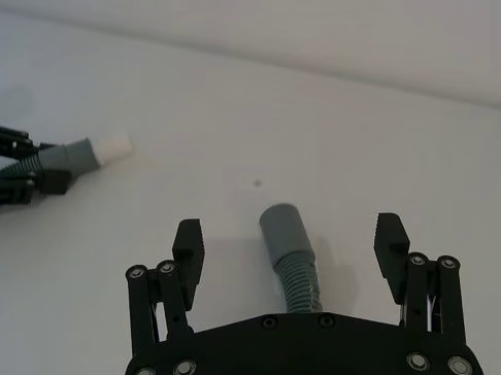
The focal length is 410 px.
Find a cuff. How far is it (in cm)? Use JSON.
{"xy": [282, 229], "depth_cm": 25.1}
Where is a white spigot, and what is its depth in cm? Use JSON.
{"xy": [112, 148], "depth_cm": 32.7}
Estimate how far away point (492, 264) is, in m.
0.27
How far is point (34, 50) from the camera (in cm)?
45.0
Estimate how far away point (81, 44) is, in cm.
45.7
